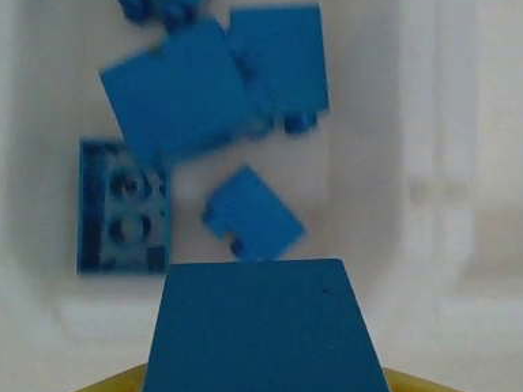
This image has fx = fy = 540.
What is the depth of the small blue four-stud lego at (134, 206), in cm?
18.4
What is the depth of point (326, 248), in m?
0.213
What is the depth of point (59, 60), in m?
0.173
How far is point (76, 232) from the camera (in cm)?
18.4
